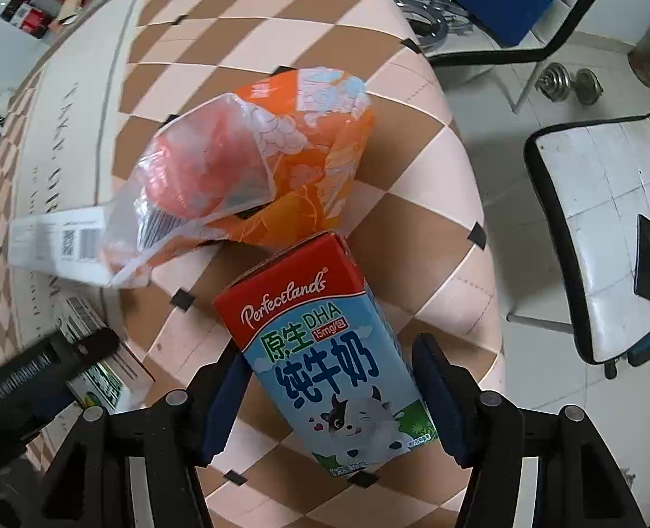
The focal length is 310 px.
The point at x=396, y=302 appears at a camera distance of 6 in.
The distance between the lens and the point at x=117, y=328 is 7 in.
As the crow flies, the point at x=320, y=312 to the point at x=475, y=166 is 37 in.
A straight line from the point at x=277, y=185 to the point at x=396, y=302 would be 3 in long.
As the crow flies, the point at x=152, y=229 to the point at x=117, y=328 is 4 in.
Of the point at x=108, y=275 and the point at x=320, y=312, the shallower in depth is the point at x=320, y=312.
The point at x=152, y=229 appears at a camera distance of 5 in.
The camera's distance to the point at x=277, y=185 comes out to 5 in.
